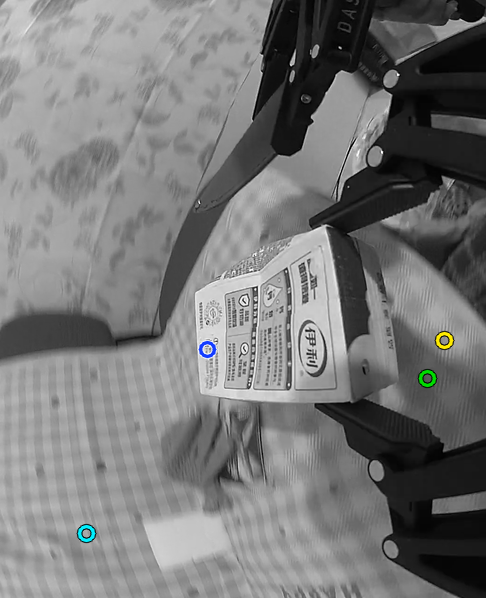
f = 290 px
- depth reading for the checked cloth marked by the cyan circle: 23.7 cm
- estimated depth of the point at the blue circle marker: 16.3 cm
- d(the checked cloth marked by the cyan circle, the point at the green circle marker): 41.7 cm
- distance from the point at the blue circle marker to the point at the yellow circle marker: 16.5 cm
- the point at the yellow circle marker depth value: 17.0 cm
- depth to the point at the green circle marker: 16.0 cm
